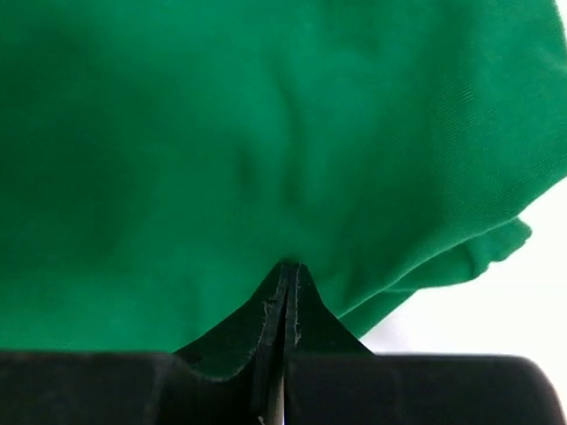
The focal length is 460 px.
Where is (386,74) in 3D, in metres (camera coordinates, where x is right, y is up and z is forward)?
(0.026, 0.035, 0.115)

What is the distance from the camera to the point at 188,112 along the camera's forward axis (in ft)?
0.415

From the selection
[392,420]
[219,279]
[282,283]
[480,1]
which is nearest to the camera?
[392,420]

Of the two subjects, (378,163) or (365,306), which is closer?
(378,163)

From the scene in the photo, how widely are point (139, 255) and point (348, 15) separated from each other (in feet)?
0.296

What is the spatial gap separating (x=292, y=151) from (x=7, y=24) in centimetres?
7.9

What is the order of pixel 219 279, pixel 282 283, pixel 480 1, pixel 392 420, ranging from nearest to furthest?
pixel 392 420, pixel 480 1, pixel 282 283, pixel 219 279

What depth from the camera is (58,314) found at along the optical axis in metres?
0.144

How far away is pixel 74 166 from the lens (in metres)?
0.130

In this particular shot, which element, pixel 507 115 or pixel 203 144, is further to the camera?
pixel 203 144

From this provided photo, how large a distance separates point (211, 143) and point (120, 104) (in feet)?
0.085

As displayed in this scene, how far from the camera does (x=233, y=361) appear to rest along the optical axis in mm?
72

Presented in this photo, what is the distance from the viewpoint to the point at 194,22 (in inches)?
4.71

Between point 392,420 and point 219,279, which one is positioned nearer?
point 392,420

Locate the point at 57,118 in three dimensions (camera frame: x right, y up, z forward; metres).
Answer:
(-0.061, 0.025, 0.126)

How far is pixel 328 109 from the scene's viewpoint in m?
0.123

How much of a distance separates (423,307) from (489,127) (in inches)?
4.44

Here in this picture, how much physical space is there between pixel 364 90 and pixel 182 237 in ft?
0.225

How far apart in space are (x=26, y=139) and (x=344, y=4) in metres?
0.092

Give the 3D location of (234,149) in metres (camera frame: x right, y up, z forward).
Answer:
(-0.014, 0.018, 0.130)

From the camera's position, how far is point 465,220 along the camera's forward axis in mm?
113

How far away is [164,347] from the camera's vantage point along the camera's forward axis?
0.501 feet

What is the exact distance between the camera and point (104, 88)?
0.123m
